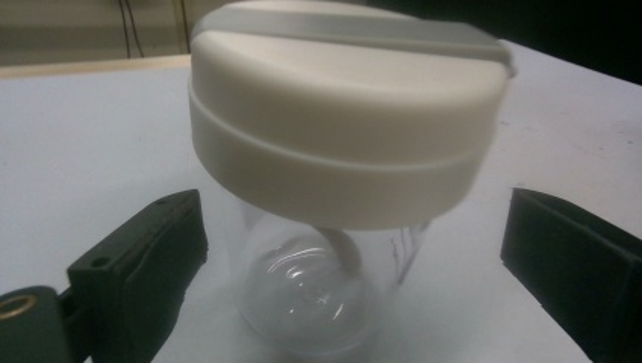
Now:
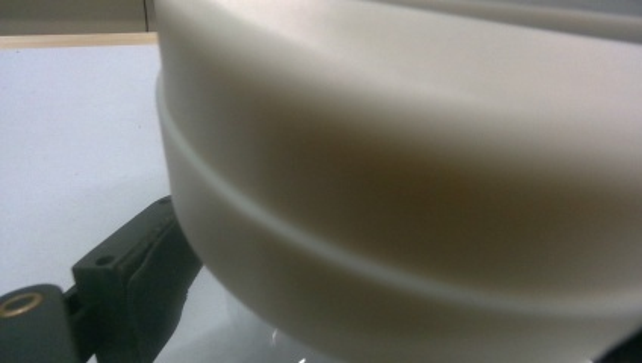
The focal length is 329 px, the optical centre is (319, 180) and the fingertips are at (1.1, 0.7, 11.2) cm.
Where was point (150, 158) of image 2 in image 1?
[150, 165]
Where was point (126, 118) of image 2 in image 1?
[126, 133]
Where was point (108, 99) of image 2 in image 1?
[110, 117]
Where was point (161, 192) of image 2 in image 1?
[159, 193]
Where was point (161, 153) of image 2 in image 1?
[160, 161]
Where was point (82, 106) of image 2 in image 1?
[87, 124]
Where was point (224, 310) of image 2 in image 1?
[227, 273]
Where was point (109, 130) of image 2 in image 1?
[113, 143]
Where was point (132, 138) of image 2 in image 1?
[134, 149]
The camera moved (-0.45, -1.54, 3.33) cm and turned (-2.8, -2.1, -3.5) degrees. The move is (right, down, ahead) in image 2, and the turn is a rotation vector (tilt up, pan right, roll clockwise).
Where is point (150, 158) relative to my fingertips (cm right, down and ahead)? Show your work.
Same point in image 1: (150, 165)
Lens distortion: small
Without the rotation = (150, 165) rotated by (2.8, 2.1, 3.5) degrees = (166, 139)
Shift in y = 139 - 158 = -19 px
Pixels from centre = 139 - 180 = -41 px
Depth = (focal length × move down - pixels from centre × move ahead) / shift = (329 × (-1.54) - (-41) × 3.33) / (-19) = (-506.66 - (-136.53)) / (-19) = -370.13 / (-19) = 19.5 cm
Right of the camera = (x - centre x) × depth / focal length = (150 - 319) × 19.5 / 329 = -10.0 cm
Down from the camera = (y - centre y) × depth / focal length = (158 - 180) × 19.5 / 329 = -1.3 cm
From the fingertips = (right, down, depth) - fingertips = (-10.0, -1.3, 19.5) - (1.1, 0.7, 11.2) = (-11.1, -2.0, 8.3) cm
Would closing now pinch that exact spot? no
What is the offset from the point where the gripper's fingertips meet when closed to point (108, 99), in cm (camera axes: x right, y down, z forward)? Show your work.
Same point in image 1: (110, 117)
Lens distortion: small
Without the rotation = (110, 117) rotated by (2.8, 2.1, 3.5) degrees = (129, 90)
Shift in x = 129 - 108 = 21 px
Pixels from centre = 129 - 319 = -190 px
Depth = (focal length × move right - pixels from centre × move ahead) / shift = (329 × (-0.45) - (-190) × 3.33) / 21 = (-148.05 - (-632.7)) / 21 = 484.65 / 21 = 23.1 cm
Right of the camera ≈ -15.0 cm
Down from the camera ≈ -5.8 cm
From the fingertips = (right, down, depth) - fingertips = (-15.0, -5.8, 23.1) - (1.1, 0.7, 11.2) = (-16.1, -6.5, 11.9) cm
Would closing now pinch that exact spot? no
